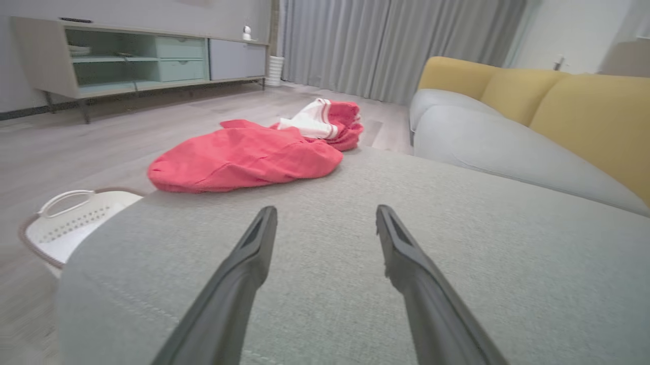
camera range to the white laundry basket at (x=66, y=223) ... 558 mm
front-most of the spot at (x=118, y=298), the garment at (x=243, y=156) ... the spot at (x=118, y=298)
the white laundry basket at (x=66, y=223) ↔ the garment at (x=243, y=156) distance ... 581 mm
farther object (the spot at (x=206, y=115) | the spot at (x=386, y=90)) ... the spot at (x=386, y=90)
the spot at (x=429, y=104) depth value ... 1665 mm
